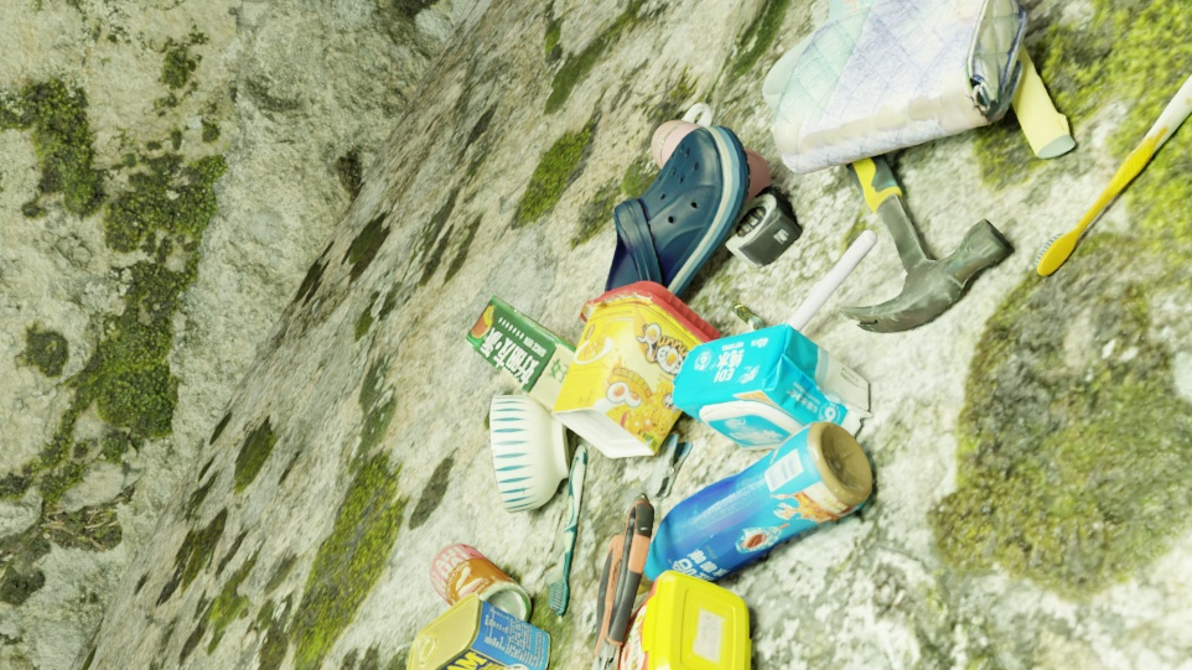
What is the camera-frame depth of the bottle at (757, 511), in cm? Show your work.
Edges: (645, 577), (861, 449)
True span parallel to the image plane ≈ 18.1 cm
Apparent span = √((861 − 645)² + (577 − 449)²) = 251 px
Focal length ≈ 1140 px
Depth = focal length × true span / apparent span = 1140 × 18.1 / 251 = 82.2 cm
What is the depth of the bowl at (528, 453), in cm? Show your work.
Edges: (523, 394), (530, 509)
True span parallel to the image plane ≈ 11.3 cm
Apparent span = √((530 − 523)² + (509 − 394)²) = 115 px
Depth = focal length × true span / apparent span = 1140 × 11.3 / 115 = 112.0 cm
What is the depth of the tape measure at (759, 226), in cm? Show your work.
Edges: (785, 194), (729, 251)
True span parallel to the image plane ≈ 7.2 cm
Apparent span = √((785 − 729)² + (251 − 194)²) = 80 px
Depth = focal length × true span / apparent span = 1140 × 7.2 / 80 = 102.6 cm
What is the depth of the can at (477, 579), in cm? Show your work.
Edges: (429, 577), (530, 597)
True span parallel to the image plane ≈ 9.8 cm
Apparent span = √((530 − 429)² + (597 − 577)²) = 103 px
Depth = focal length × true span / apparent span = 1140 × 9.8 / 103 = 108.5 cm
